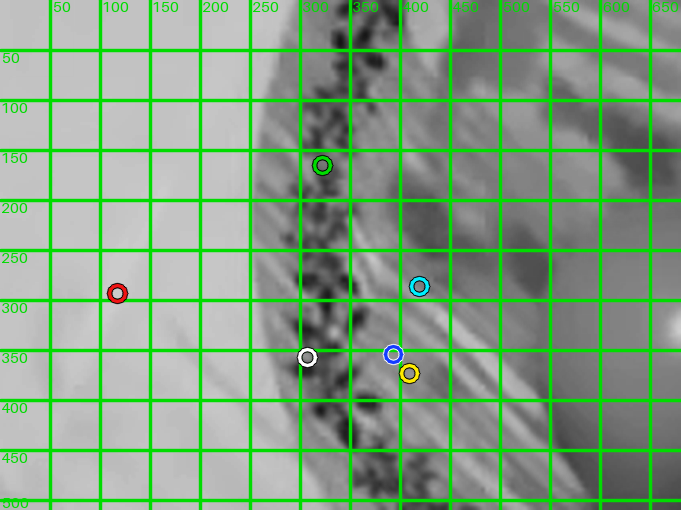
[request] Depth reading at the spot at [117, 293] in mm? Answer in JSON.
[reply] {"answer_mm": 449}
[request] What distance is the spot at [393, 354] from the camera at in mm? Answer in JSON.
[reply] {"answer_mm": 387}
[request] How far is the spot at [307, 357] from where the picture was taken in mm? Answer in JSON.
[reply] {"answer_mm": 399}
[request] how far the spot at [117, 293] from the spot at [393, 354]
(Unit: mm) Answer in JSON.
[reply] {"answer_mm": 117}
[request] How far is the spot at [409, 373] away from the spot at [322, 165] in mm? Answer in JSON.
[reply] {"answer_mm": 75}
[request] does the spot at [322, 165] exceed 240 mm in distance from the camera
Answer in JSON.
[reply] {"answer": true}
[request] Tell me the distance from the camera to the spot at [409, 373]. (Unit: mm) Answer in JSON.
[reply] {"answer_mm": 384}
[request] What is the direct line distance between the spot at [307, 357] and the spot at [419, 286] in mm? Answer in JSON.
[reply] {"answer_mm": 44}
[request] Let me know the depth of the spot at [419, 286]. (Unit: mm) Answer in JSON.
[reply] {"answer_mm": 388}
